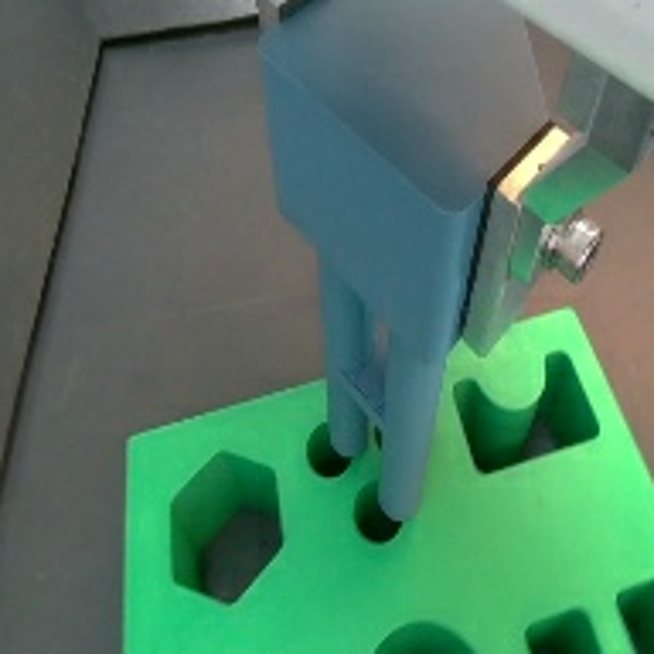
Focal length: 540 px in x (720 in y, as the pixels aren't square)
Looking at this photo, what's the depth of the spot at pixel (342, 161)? Roughly 0.140 m
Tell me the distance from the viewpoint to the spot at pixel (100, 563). Roughly 0.285 m
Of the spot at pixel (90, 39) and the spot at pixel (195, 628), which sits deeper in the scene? The spot at pixel (90, 39)
